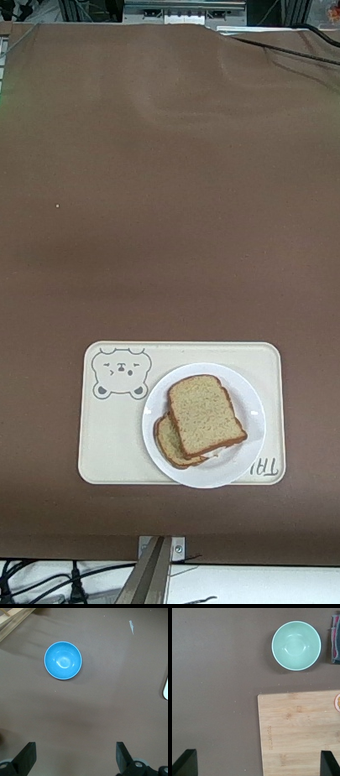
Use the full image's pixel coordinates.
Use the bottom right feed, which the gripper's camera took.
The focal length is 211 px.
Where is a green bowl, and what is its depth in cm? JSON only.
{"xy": [296, 645], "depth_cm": 55.2}
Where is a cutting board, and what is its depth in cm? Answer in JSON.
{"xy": [311, 733], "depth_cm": 57.0}
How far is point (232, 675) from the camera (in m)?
0.577
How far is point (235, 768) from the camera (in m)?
0.600
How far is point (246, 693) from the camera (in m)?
0.580
